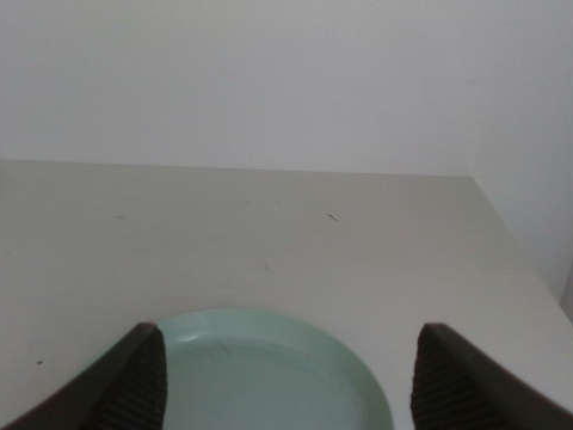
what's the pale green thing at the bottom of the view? a plate or shallow bowl
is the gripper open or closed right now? it's open, with a wide gap between the two fingers.
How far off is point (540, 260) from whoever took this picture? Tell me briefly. 0.722 metres from the camera.
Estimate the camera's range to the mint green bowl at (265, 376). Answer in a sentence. I'd estimate 0.338 metres.
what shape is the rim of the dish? it looks round, though part of it is cut off by the frame.
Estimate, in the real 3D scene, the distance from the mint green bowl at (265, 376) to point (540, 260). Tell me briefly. Roughly 0.515 metres.
